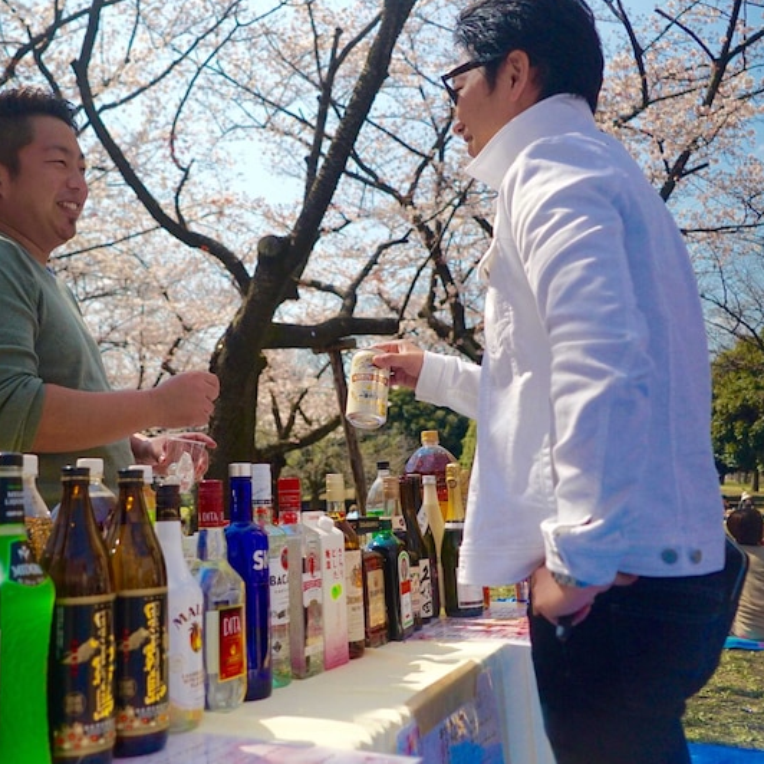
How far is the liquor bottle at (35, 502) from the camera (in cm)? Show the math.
Edge pixels: (23, 454), (45, 549)
Real size ≈ 14.9 cm
Size in the image = √((45 − 23)² + (549 − 454)²) = 98 px
Focal length ≈ 760 px
Distance from the camera = focal length × real size ÷ size in the image = 760 × 14.9 ÷ 98 = 115.6 cm
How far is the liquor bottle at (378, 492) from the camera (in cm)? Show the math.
Edge pixels: (380, 461), (375, 516)
Real size ≈ 16.1 cm
Size in the image = √((380 − 375)² + (516 − 461)²) = 55 px
Distance from the camera = focal length × real size ÷ size in the image = 760 × 16.1 ÷ 55 = 222.5 cm
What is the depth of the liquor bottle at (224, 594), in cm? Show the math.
Edge pixels: (213, 479), (229, 709)
Real size ≈ 37.1 cm
Size in the image = √((229 − 213)² + (709 − 479)²) = 231 px
Distance from the camera = focal length × real size ÷ size in the image = 760 × 37.1 ÷ 231 = 122.1 cm
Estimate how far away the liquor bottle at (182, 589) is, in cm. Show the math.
Edge pixels: (173, 482), (190, 730)
Real size ≈ 36.3 cm
Size in the image = √((190 − 173)² + (730 − 482)²) = 249 px
Distance from the camera = focal length × real size ÷ size in the image = 760 × 36.3 ÷ 249 = 110.8 cm
